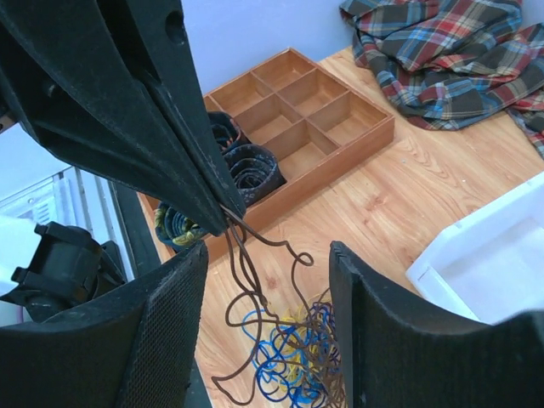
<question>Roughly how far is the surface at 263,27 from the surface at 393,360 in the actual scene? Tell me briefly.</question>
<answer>About 66.4 centimeters, straight-line.</answer>
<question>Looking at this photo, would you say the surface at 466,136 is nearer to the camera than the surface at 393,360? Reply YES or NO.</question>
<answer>NO</answer>
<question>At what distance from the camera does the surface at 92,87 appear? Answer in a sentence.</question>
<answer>It's 9.8 centimeters away.</answer>
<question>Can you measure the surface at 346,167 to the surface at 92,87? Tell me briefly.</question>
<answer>Straight line: 43.7 centimeters.</answer>
